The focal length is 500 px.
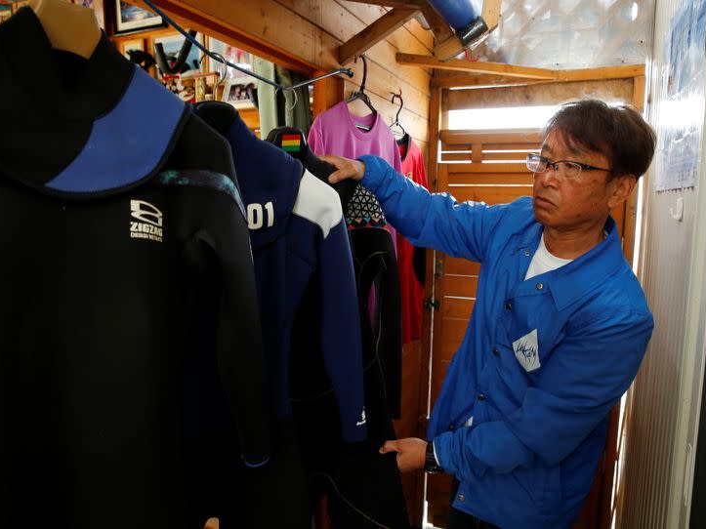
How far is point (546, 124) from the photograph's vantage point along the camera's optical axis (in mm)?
1289

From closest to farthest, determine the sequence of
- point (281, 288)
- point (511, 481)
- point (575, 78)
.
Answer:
point (281, 288), point (511, 481), point (575, 78)

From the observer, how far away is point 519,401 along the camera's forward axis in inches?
51.0

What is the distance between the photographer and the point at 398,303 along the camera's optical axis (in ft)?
5.52

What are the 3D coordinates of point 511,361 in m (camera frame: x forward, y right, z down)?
(1.30, 0.41, 0.25)

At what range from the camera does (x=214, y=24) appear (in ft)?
4.08

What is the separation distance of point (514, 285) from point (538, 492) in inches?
20.7

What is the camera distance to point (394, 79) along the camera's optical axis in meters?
2.44

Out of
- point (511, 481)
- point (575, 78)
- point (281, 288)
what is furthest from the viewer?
point (575, 78)

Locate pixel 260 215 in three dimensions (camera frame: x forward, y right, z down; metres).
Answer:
(1.04, -0.20, -0.10)

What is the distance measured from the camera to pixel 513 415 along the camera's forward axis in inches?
48.0

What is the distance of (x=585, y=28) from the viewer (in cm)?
273

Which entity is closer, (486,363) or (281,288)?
(281,288)

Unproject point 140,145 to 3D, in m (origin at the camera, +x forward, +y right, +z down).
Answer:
(0.74, -0.32, -0.18)

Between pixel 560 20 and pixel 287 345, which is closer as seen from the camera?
pixel 287 345

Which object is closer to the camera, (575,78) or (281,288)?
(281,288)

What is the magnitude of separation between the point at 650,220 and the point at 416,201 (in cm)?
102

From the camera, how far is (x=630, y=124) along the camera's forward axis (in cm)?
118

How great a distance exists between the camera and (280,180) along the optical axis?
3.46 ft

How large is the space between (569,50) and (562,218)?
2016 millimetres

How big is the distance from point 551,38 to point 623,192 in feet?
6.41

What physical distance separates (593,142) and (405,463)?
2.87 feet

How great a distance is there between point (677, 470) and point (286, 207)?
894 mm
